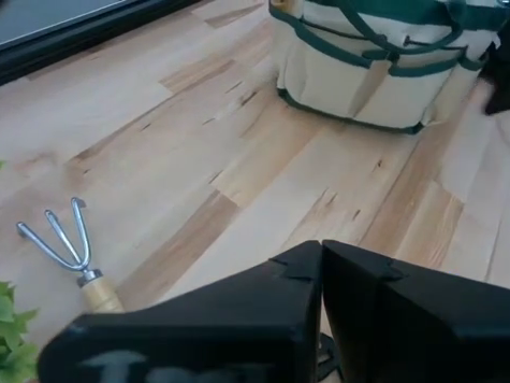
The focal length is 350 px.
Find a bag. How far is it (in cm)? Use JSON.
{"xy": [379, 59], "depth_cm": 30.1}
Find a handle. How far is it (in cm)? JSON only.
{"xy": [100, 295], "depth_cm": 21.1}
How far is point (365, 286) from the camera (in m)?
0.071
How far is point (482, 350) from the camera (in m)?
0.035
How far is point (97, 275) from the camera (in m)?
0.219
